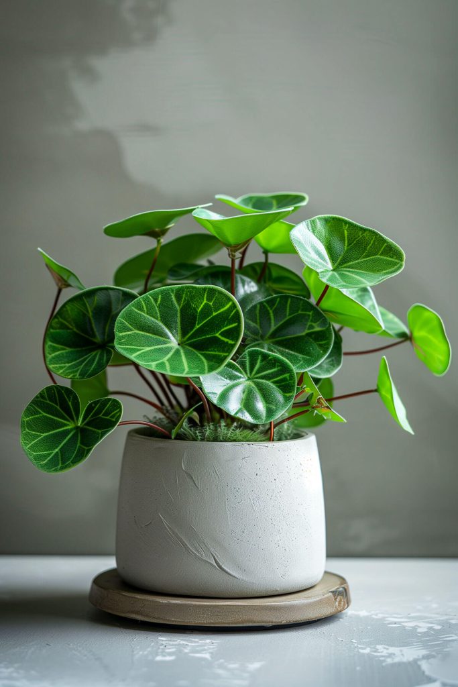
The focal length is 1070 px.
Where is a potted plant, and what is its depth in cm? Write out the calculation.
Location: (220, 389)
Endpoints: (138, 584), (303, 196)
Size in pixels = sqrt((303 - 138)^2 + (584 - 196)^2) = 422 px
Real size ≈ 27.1 cm
Depth = focal length * real size / size in pixels = 1070 * 27.1 / 422 = 68.7 cm
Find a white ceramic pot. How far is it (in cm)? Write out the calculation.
Location: (221, 516)
Endpoints: (118, 512), (324, 520)
Size in pixels = sqrt((324 - 118)^2 + (520 - 512)^2) = 206 px
Real size ≈ 13.2 cm
Depth = focal length * real size / size in pixels = 1070 * 13.2 / 206 = 68.6 cm
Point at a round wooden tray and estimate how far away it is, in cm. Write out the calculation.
Location: (221, 607)
Endpoints: (89, 599), (349, 605)
Size in pixels = sqrt((349 - 89)^2 + (605 - 599)^2) = 260 px
Real size ≈ 16.5 cm
Depth = focal length * real size / size in pixels = 1070 * 16.5 / 260 = 67.9 cm
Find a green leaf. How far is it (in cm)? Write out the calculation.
Location: (180, 329)
Endpoints: (116, 336), (242, 323)
Size in pixels = sqrt((242 - 116)^2 + (336 - 323)^2) = 127 px
Real size ≈ 7.6 cm
Depth = focal length * real size / size in pixels = 1070 * 7.6 / 127 = 64.0 cm
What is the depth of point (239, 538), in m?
0.675
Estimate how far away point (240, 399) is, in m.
0.643
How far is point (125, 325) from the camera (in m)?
0.640
